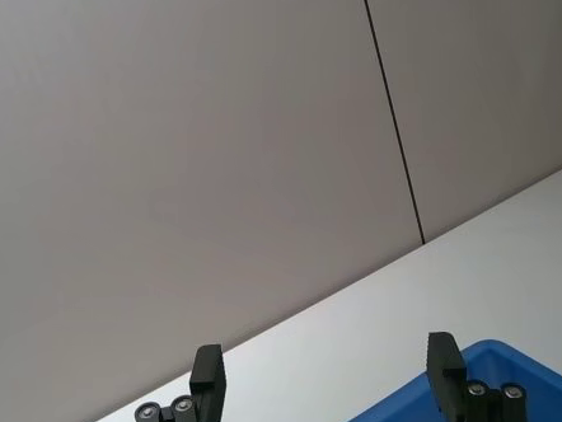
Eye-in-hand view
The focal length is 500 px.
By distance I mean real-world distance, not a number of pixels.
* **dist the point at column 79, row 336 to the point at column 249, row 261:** 18 cm
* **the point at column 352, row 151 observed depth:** 58 cm
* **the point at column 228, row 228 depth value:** 53 cm
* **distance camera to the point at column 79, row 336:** 48 cm
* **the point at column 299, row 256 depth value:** 58 cm
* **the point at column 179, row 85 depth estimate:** 49 cm
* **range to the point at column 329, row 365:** 48 cm
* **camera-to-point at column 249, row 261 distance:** 55 cm
